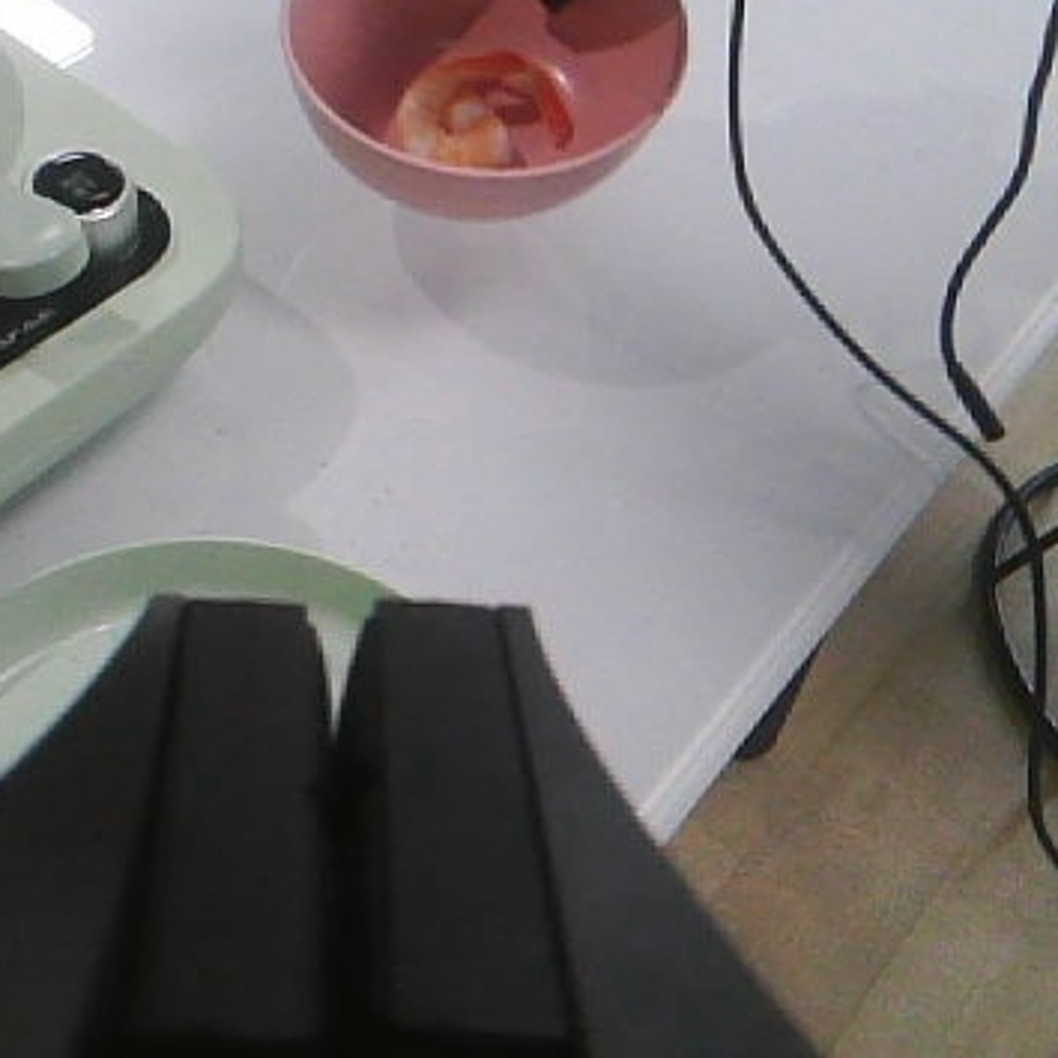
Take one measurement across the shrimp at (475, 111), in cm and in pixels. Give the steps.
Physical size ≈ 6.0 cm
Edge pixels: (393, 121), (563, 102)
Size in the image = sqrt((563 - 393)^2 + (121 - 102)^2) = 171 px
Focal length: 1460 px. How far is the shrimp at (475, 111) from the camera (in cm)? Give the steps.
Depth = focal length * physical size / size in the image = 1460 * 6.0 / 171 = 51.2 cm
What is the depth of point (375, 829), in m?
0.086
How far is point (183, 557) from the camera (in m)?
0.412
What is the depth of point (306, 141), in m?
0.568
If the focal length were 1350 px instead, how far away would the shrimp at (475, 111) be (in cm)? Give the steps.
Depth = focal length * physical size / size in the image = 1350 * 6.0 / 171 = 47.4 cm
